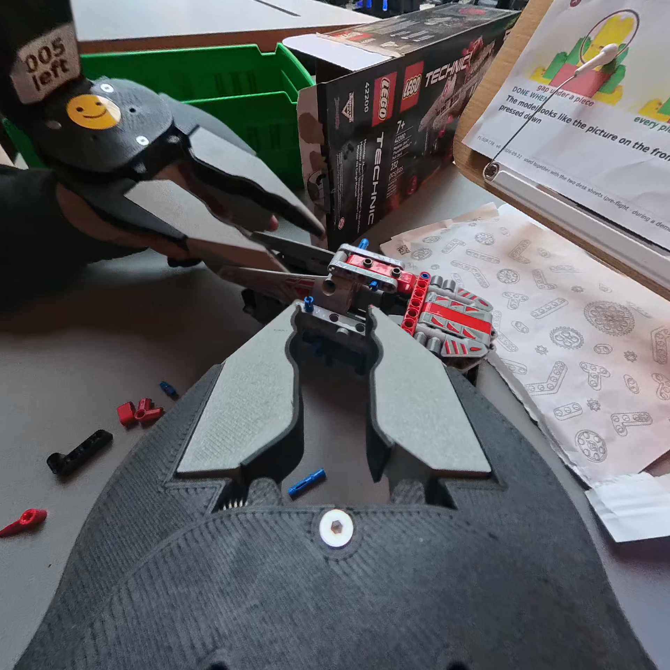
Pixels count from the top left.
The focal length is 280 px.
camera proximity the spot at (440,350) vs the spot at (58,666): The spot at (58,666).
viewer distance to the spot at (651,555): 15.2 centimetres.
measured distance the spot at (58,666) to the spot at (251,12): 111.7 centimetres.
